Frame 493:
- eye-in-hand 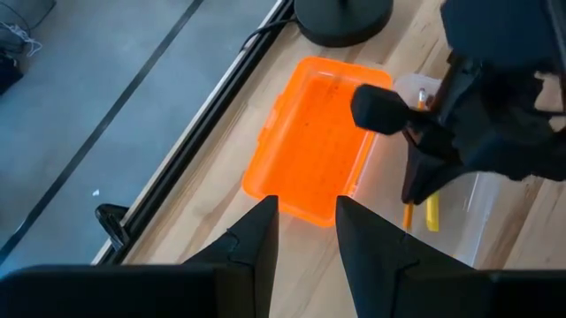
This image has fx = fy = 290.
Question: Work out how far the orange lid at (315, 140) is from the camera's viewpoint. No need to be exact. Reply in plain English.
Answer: 16 inches from the camera.

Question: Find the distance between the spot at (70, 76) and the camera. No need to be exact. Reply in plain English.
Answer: 76 inches, roughly.

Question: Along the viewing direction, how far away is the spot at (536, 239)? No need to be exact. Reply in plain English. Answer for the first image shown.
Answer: About 12 inches.

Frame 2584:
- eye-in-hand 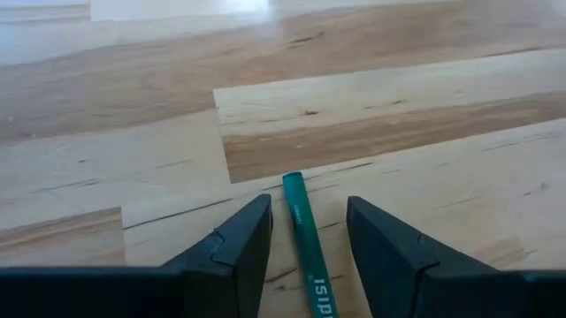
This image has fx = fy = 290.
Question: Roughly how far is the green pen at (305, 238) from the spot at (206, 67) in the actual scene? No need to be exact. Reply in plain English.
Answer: 3 inches or so.

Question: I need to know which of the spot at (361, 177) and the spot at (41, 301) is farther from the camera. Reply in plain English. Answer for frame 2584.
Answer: The spot at (361, 177), I'd say.

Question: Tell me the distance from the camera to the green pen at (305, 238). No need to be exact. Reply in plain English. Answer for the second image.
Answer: Roughly 3 inches.

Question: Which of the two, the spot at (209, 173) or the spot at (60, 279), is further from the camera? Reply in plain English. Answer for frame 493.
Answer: The spot at (209, 173) lies farther out.

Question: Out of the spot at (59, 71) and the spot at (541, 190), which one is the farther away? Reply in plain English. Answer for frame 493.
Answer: The more distant is the spot at (59, 71).

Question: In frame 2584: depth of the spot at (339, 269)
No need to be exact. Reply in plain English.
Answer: Close to 3 inches.

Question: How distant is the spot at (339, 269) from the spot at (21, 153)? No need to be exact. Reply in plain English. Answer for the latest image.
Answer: Around 4 inches.

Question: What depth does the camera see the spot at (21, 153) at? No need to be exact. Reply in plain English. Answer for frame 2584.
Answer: Around 3 inches.

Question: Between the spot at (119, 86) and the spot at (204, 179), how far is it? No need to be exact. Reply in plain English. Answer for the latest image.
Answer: Around 2 inches.

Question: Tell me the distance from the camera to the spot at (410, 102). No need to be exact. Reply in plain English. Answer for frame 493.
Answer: It's roughly 15 inches from the lens.

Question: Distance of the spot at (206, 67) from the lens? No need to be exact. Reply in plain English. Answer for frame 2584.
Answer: Its depth is about 4 inches.

